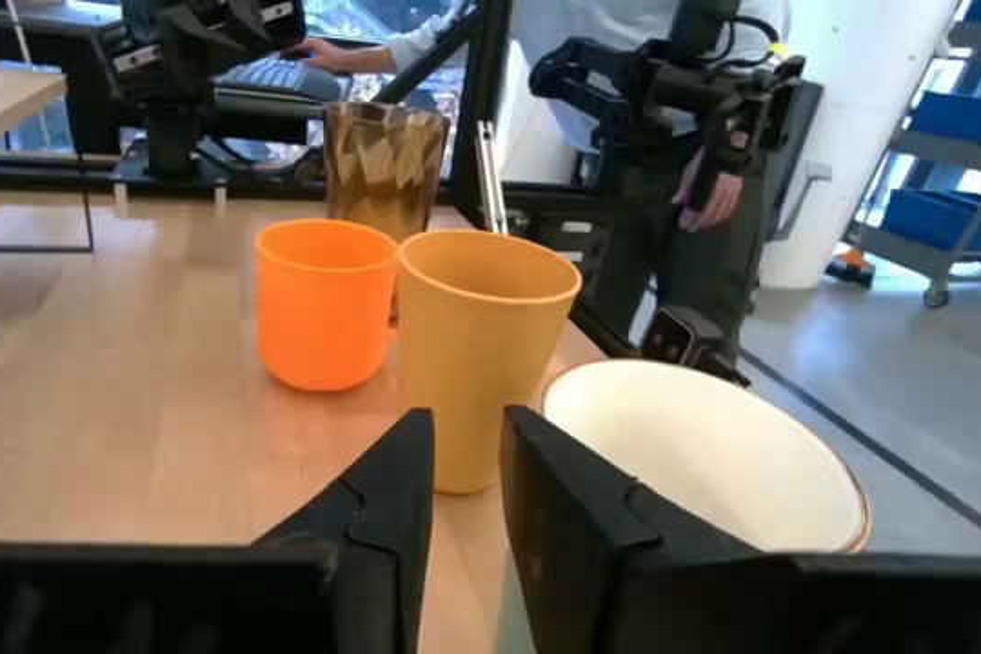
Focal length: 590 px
In image coordinates where y increases downward, which object has the bigger y value: the amber tumbler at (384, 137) or the orange cup? Answer: The orange cup.
Cutting away the image from the bottom up, is the orange cup gone before the amber tumbler? Answer: Yes.
Suppose a hand presses on the camera-view left side of the orange cup and shoves it sideways; will the orange cup go away from the gripper or toward the gripper? Answer: Toward the gripper.
